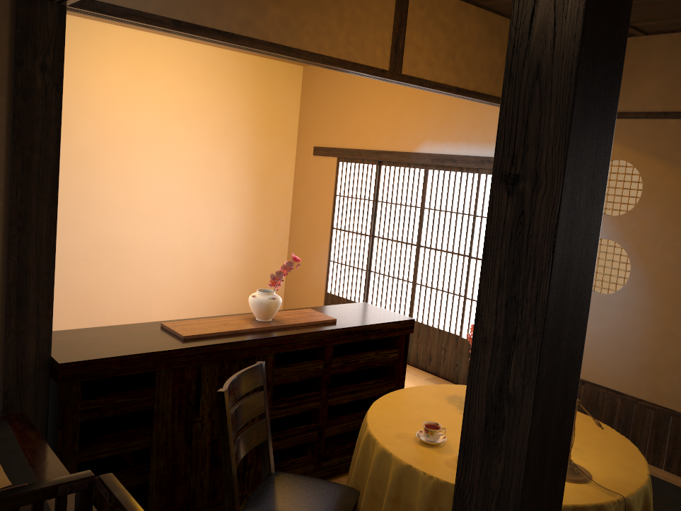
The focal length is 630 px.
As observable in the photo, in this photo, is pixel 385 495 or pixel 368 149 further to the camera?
pixel 368 149

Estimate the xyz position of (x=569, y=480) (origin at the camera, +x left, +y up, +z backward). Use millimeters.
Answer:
(-947, -931, -2624)

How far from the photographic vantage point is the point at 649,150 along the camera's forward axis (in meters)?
4.46

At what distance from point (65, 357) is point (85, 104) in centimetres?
400

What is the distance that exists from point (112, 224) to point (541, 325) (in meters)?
6.16

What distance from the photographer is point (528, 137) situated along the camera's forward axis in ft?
2.58

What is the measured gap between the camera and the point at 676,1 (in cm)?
364

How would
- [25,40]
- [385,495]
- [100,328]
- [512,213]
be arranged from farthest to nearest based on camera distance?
[100,328] > [385,495] > [25,40] > [512,213]

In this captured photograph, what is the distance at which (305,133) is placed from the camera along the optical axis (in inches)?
296

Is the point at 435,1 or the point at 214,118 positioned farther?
the point at 214,118

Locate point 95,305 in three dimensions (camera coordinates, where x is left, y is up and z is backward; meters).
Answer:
(2.49, -0.51, -6.40)

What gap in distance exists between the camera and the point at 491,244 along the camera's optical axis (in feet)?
2.74

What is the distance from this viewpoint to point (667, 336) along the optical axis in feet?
14.5

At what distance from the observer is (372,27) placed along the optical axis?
3564mm

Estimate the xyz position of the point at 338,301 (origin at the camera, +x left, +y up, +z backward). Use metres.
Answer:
(0.02, -0.52, -7.14)

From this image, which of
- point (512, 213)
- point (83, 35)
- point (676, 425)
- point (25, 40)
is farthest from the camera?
point (83, 35)

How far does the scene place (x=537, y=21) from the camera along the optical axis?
77cm

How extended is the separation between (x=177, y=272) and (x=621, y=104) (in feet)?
15.4

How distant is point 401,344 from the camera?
403 cm

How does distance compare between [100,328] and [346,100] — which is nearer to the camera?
[100,328]

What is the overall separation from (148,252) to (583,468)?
5094 millimetres

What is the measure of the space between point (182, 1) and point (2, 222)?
4.09 ft

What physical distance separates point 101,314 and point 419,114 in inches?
150
